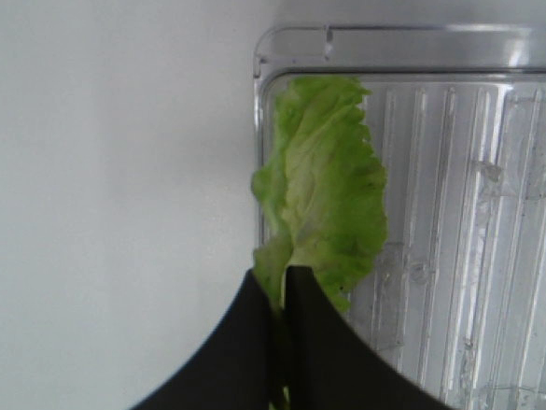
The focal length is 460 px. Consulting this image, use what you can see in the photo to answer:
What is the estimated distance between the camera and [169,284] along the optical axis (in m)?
0.199

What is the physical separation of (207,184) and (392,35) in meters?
0.090

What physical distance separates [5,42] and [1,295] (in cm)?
10.4

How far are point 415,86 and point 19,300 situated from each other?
18.5 centimetres

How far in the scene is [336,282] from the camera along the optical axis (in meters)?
0.186

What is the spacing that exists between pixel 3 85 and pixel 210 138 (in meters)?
0.079

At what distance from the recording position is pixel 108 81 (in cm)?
17.2

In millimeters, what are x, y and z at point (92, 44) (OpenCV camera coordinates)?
(-66, -59, 167)

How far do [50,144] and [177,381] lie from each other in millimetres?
138

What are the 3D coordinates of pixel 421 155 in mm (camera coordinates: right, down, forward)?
(59, -20, 182)

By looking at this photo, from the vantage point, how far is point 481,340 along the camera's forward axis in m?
0.209

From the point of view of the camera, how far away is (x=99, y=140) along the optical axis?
0.586ft

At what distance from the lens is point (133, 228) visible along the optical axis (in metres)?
0.190

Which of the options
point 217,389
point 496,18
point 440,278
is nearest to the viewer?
point 217,389

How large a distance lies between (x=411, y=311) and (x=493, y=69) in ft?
0.343

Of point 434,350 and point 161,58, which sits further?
point 434,350

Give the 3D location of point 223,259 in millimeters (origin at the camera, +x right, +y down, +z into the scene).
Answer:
(-21, 23, 195)

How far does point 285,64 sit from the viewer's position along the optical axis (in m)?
0.170

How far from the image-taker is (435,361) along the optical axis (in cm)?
21.2

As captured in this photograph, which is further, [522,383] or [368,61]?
[522,383]

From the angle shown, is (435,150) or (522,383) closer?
(435,150)

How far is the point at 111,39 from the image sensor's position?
16.7 cm

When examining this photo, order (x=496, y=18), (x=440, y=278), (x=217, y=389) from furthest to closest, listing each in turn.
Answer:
1. (x=440, y=278)
2. (x=496, y=18)
3. (x=217, y=389)
